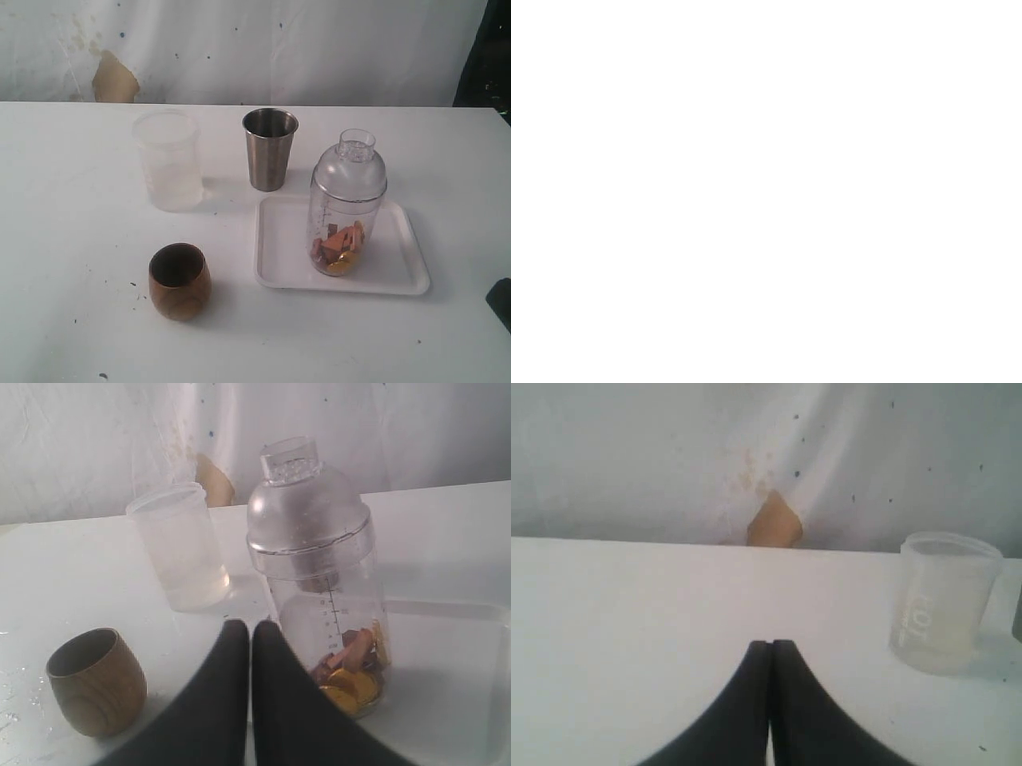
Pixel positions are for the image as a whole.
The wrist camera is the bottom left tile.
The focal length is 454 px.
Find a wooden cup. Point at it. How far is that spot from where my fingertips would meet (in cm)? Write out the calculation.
Where the fingertips would meet: at (250, 672), depth: about 12.0 cm
Wooden cup: at (98, 680), depth: about 38.3 cm
Forward = object depth - fingertip depth = 38.3 - 12.0 = 26.3 cm
Right of the fingertips: about -12.3 cm
Down from the fingertips: about 8.0 cm
Total distance = sqrt(forward^2 + right^2 + down^2) = sqrt(26.3^2 + (-12.3)^2 + 8.0^2) = 30.1 cm
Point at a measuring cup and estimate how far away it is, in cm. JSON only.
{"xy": [319, 583], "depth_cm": 29.9}
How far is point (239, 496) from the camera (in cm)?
96.4
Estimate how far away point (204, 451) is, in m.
0.957
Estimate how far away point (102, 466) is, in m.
1.133
